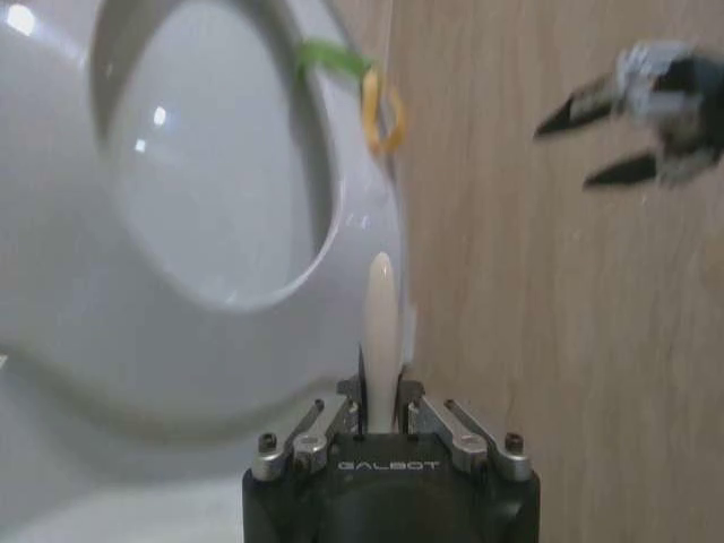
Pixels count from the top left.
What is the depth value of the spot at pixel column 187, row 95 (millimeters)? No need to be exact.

It's about 347 millimeters away.

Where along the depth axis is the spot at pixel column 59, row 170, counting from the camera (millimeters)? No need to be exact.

About 214 millimeters.

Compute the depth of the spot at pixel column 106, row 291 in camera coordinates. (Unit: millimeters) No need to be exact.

That's 229 millimeters.

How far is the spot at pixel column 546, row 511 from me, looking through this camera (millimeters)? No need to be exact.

Roughly 527 millimeters from the viewpoint.

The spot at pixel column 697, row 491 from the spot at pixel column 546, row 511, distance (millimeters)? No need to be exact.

That's roughly 174 millimeters.

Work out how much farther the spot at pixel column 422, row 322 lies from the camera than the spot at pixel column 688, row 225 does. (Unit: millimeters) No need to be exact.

Roughly 259 millimeters farther from the camera.

